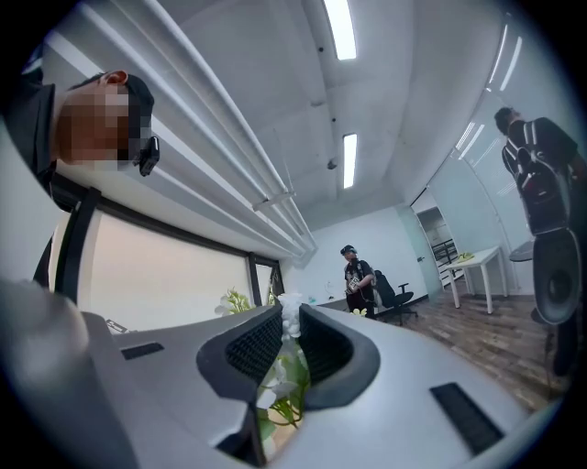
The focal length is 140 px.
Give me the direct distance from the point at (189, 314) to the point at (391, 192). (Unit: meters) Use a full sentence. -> The Euclidean distance from the point at (189, 314) to the point at (391, 192) measures 4.40 m.
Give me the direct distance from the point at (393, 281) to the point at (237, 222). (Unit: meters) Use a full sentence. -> The Euclidean distance from the point at (393, 281) to the point at (237, 222) measures 3.16 m.
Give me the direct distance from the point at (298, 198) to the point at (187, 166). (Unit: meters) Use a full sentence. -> The Euclidean distance from the point at (298, 198) to the point at (187, 166) measures 2.73 m.
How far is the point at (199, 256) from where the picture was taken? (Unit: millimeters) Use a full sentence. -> The camera is separated from the point at (199, 256) by 1110 mm.
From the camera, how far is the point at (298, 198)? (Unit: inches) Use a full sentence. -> From where the picture was taken, the point at (298, 198) is about 129 in away.
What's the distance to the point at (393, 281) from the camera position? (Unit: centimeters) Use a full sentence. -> From the viewpoint of this photo, the point at (393, 281) is 250 cm away.
